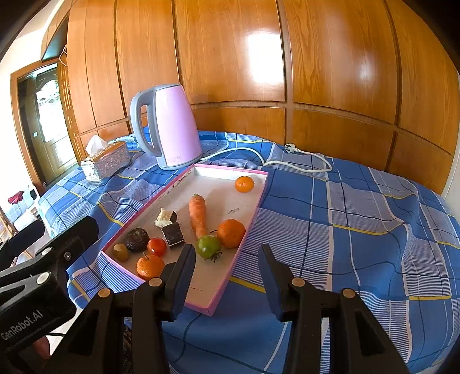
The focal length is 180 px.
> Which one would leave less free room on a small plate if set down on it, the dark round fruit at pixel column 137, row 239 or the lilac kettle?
the lilac kettle
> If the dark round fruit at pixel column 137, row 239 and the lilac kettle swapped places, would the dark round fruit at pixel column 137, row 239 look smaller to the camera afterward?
yes
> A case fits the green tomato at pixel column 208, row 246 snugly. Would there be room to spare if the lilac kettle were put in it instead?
no
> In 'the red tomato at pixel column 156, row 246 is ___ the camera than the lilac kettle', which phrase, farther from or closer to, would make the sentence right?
closer to
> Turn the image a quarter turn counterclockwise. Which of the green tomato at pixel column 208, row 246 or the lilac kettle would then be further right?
the green tomato
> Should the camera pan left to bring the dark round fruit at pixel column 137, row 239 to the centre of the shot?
yes
